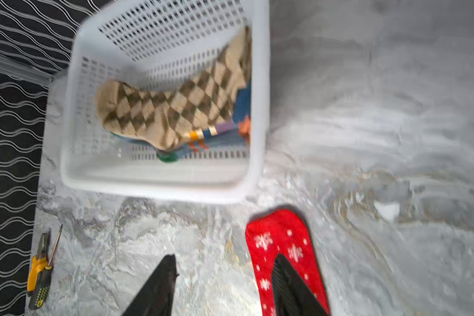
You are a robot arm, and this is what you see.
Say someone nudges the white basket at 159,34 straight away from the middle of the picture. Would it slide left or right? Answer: Left
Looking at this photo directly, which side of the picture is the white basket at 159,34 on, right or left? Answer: Left
